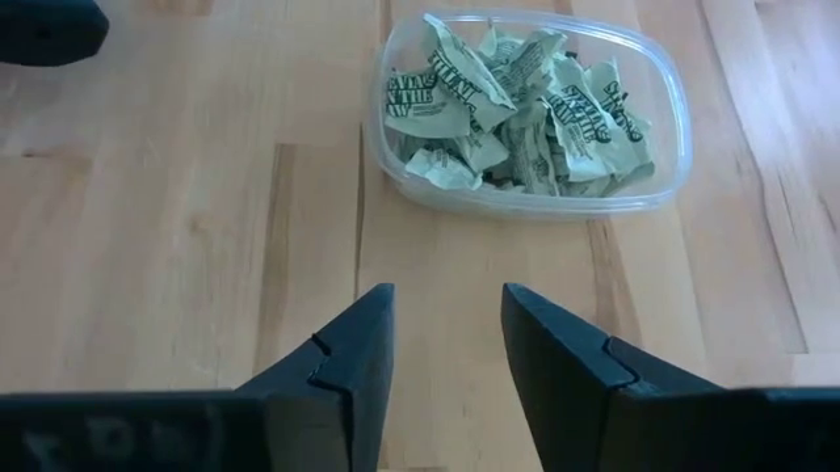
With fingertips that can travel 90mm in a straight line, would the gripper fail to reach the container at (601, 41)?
Yep.
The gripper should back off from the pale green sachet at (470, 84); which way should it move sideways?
Left.
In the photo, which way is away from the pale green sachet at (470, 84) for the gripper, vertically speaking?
Down.
